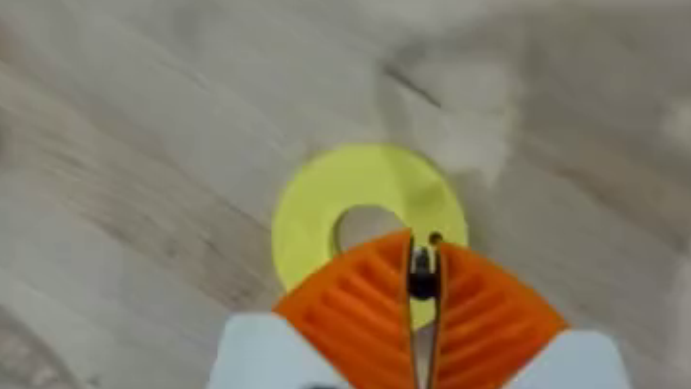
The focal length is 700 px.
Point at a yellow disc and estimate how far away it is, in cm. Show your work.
Position in the image: (366, 174)
Edges: (272, 229), (449, 184)
Size in the image = √((449 − 272)² + (229 − 184)²) = 183 px
True size ≈ 8.2 cm
Depth = focal length × true size ÷ size in the image = 700 × 8.2 ÷ 183 = 31.4 cm
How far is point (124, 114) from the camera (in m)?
0.325
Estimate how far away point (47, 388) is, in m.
0.360
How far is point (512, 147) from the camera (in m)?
0.312
